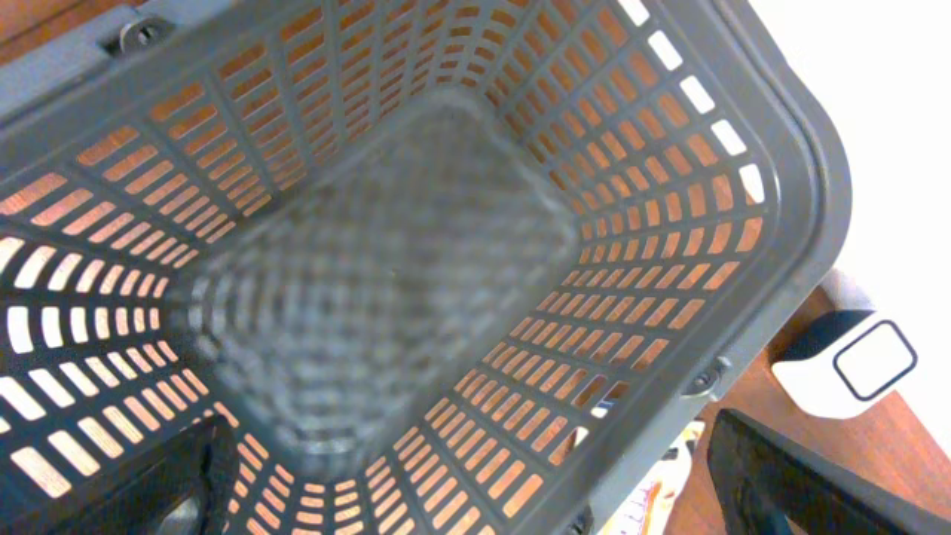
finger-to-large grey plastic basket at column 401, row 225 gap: 14.9 inches.
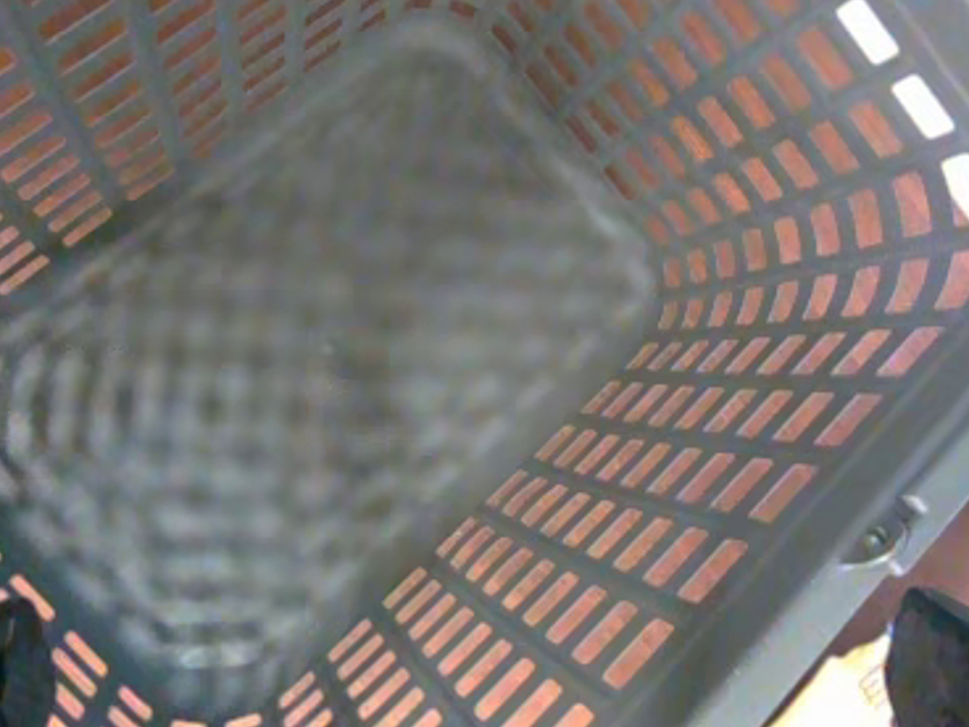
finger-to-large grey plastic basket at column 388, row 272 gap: 14.9 inches.
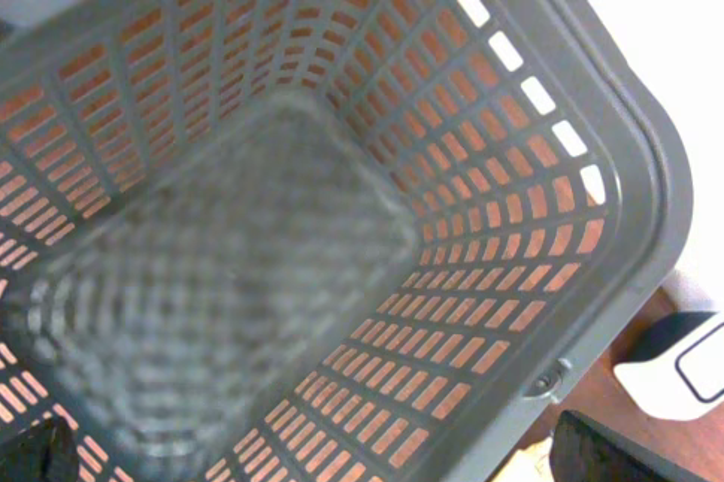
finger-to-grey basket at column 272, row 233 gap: 15.1 inches.
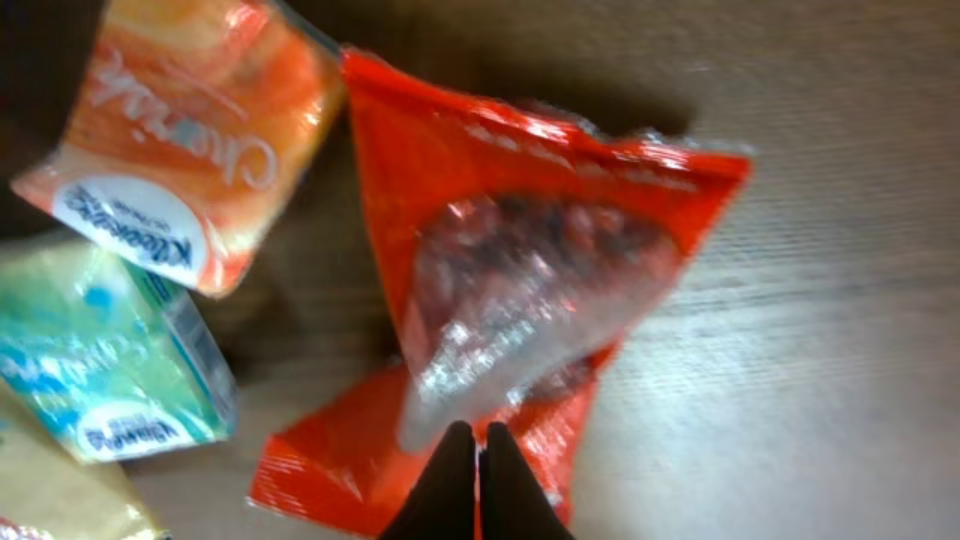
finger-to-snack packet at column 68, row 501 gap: 6.0 inches.
